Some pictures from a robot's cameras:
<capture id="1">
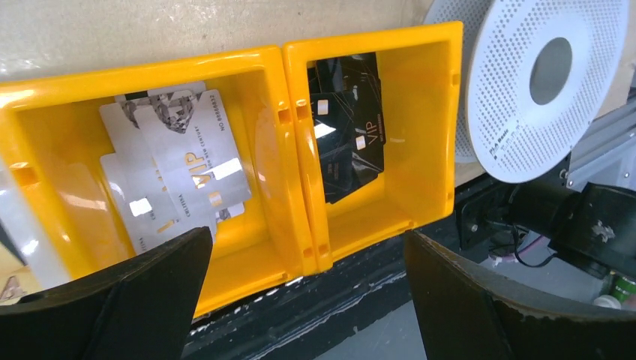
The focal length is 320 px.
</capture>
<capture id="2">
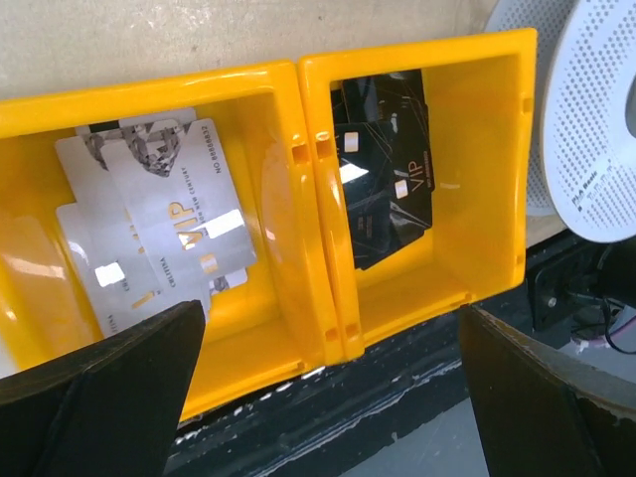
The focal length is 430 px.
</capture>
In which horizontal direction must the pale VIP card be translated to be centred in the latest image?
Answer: Right.
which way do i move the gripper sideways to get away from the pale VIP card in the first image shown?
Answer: Right.
